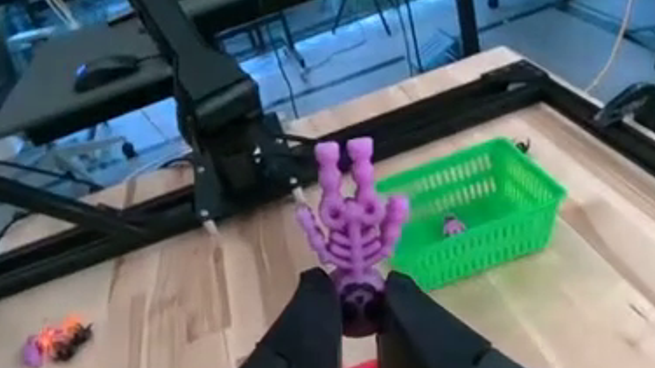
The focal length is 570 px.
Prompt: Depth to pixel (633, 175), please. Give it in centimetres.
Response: Around 52.6cm.

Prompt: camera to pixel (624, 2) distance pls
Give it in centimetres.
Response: Around 284.5cm.

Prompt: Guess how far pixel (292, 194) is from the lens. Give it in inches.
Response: Around 25.6in.

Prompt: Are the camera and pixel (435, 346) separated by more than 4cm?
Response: Yes.

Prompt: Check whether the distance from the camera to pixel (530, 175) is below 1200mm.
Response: Yes.

